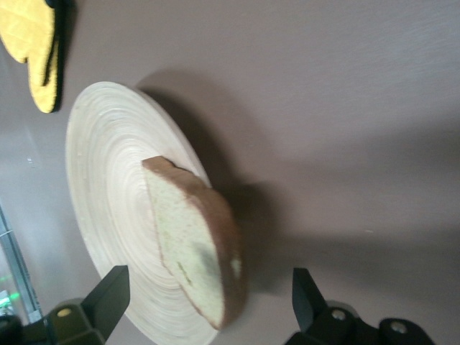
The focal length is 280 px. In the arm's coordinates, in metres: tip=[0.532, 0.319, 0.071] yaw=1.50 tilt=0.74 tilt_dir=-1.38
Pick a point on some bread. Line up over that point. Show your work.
Bread: at (195, 239)
Going straight down, the gripper lands at: (221, 269)
Gap right in the image ≈ -0.028 m
Gap up in the image ≈ 0.008 m
Image right, in the arm's axes = (cos(yaw), sin(yaw)) = (cos(1.50), sin(1.50)) = (0.071, 0.997)
Image up, in the arm's axes = (-sin(yaw), cos(yaw)) = (-0.997, 0.071)
Move = gap right * image right + gap up * image up = -0.028 * (0.071, 0.997) + 0.008 * (-0.997, 0.071) = (-0.010, -0.027) m
New position = tip + move = (0.532, 0.319) + (-0.010, -0.027) = (0.522, 0.292) m
Length of the move = sqrt((-0.010)^2 + (-0.027)^2) = 0.029 m
Lined up to begin with (within 0.02 m)? 0.029 >= 0.02, so no
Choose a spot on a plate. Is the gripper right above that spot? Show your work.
Plate: at (107, 187)
Going straight down, the gripper lands at: (221, 269)
Gap right in the image ≈ -0.258 m
Gap up in the image ≈ -0.018 m (measured parallel to the ground, though from here the point appears above the landing spot)
Image right, in the arm's axes = (cos(yaw), sin(yaw)) = (cos(1.50), sin(1.50)) = (0.071, 0.997)
Image up, in the arm's axes = (-sin(yaw), cos(yaw)) = (-0.997, 0.071)
Move = gap right * image right + gap up * image up = -0.258 * (0.071, 0.997) + (-0.018) * (-0.997, 0.071) = (0.000, -0.259) m
New position = tip + move = (0.532, 0.319) + (0.000, -0.259) = (0.532, 0.060) m
Length of the move = sqrt(0.000^2 + (-0.259)^2) = 0.259 m
Lined up (within 0.02 m)? 0.259 >= 0.02, so no
